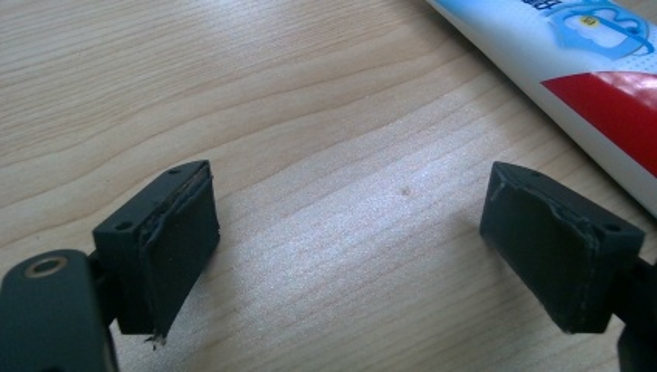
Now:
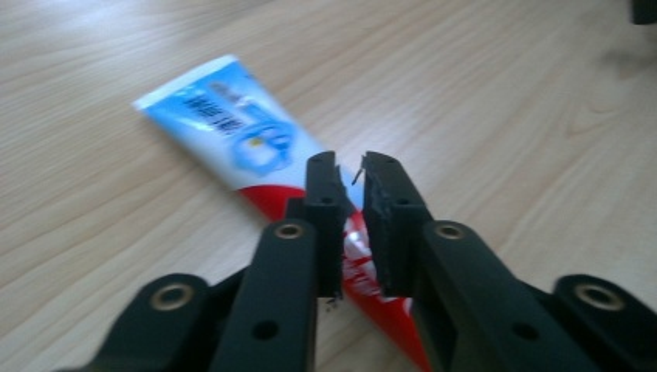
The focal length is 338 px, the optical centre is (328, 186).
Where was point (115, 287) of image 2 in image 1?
[366, 167]
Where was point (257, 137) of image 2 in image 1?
[592, 16]
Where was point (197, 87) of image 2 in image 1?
out of view
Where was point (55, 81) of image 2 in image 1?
out of view
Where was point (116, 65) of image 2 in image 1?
out of view
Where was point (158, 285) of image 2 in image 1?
on the gripper
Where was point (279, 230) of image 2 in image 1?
on the gripper
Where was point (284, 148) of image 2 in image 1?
[638, 31]
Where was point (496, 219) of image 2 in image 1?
out of view
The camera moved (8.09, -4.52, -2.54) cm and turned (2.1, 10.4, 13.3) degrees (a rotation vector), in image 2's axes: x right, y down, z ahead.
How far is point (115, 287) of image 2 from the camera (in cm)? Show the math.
Match in image 1: (366, 167)
Lens distortion: small
With the camera's turn undone = (366, 167) rotated by (-2.1, -10.4, -13.3) degrees = (301, 178)
Parallax in x = 301 − 115 = 186 px
Pixels from centre = 301 − 328 = -27 px
Depth = (focal length × move right − pixels from centre × move ahead) / parallax = (338 × 8.09 − (-27) × (-2.54)) / 186 = (2734.42 − 68.58) / 186 = 2665.84 / 186 = 14.3 cm
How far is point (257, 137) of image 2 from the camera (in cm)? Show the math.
Match in image 1: (592, 16)
Lens distortion: small
With the camera's turn undone = (592, 16) rotated by (-2.1, -10.4, -13.3) degrees = (464, 5)
Parallax in x = 464 − 257 = 207 px
Pixels from centre = 464 − 328 = 136 px
Depth = (focal length × move right − pixels from centre × move ahead) / parallax = (338 × 8.09 − 136 × (-2.54)) / 207 = (2734.42 − (-345.44)) / 207 = 3079.86 / 207 = 14.9 cm
